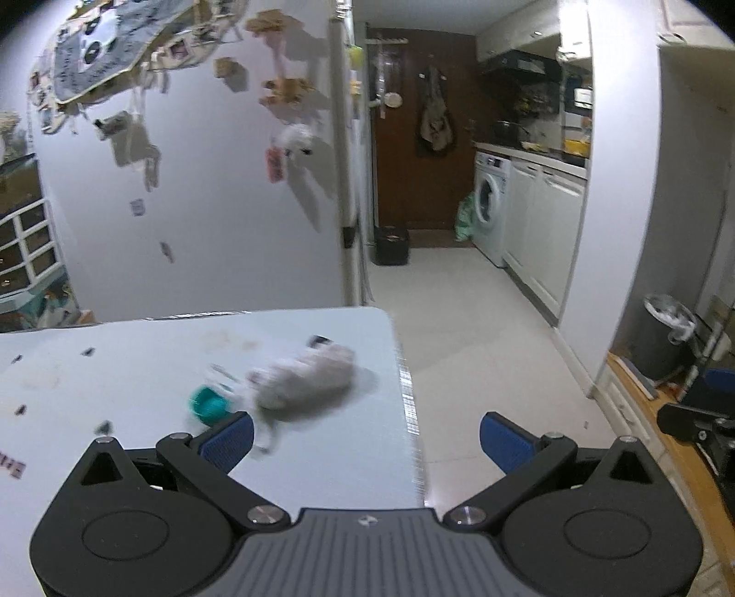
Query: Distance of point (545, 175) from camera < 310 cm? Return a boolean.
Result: True
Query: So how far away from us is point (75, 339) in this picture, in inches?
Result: 19.1
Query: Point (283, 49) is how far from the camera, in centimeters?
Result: 66.0
